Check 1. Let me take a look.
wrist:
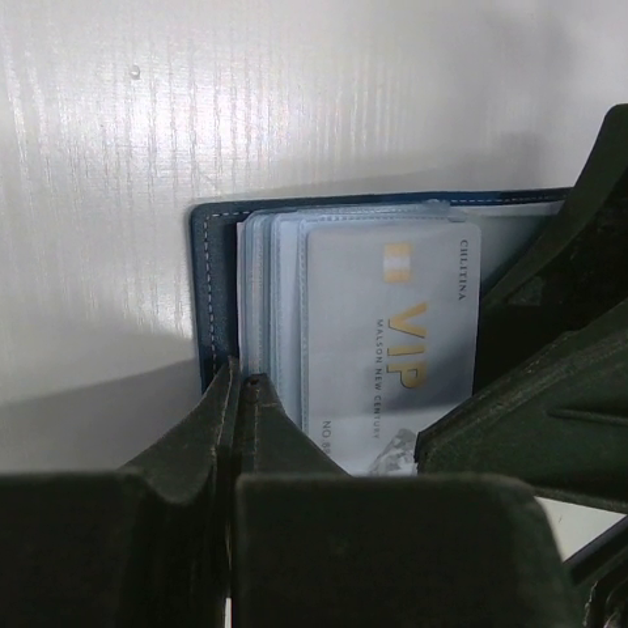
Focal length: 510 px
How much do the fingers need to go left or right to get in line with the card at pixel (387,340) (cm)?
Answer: 3.9 cm to the right.
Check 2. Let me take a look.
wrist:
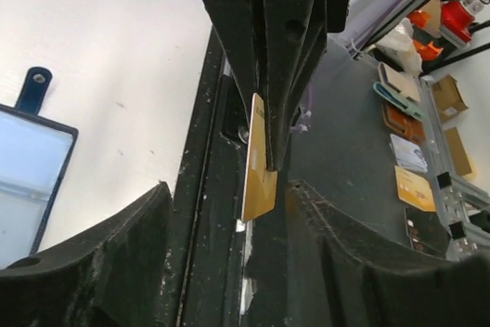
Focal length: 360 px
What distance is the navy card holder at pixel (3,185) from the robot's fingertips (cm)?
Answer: About 25.8 cm from the navy card holder at pixel (3,185).
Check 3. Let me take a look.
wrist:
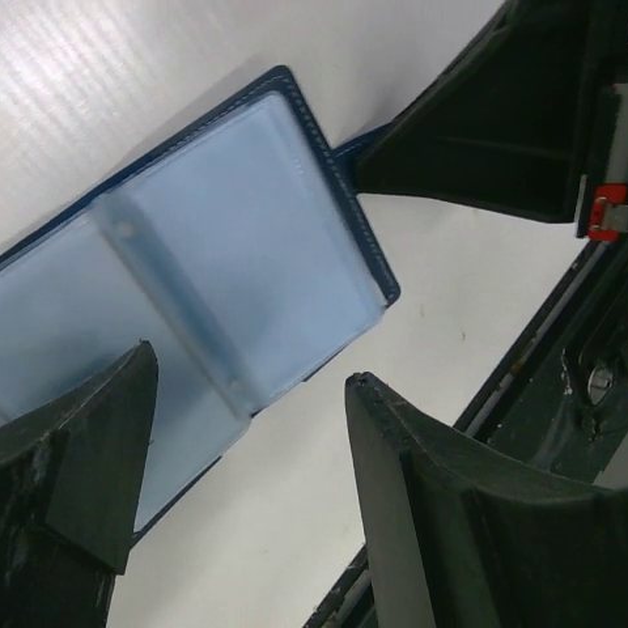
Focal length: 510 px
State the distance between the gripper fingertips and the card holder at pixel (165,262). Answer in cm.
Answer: roughly 5.0 cm
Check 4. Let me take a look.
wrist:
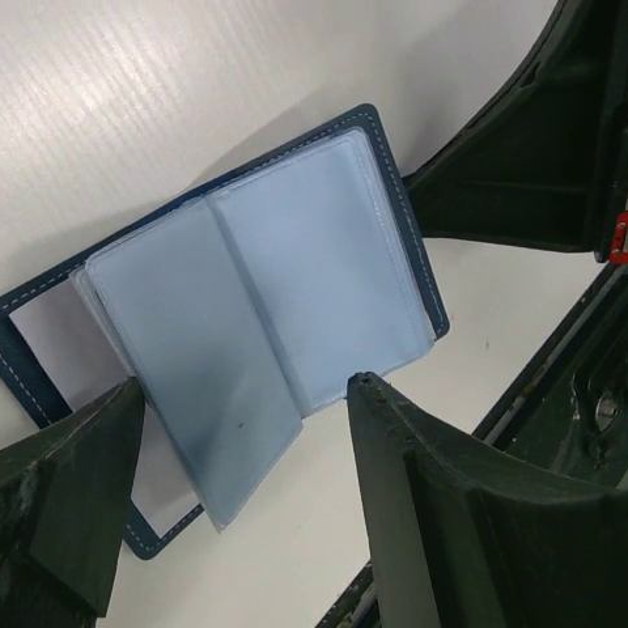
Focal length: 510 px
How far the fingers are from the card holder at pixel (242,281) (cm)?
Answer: The fingertips are 3.8 cm from the card holder at pixel (242,281).
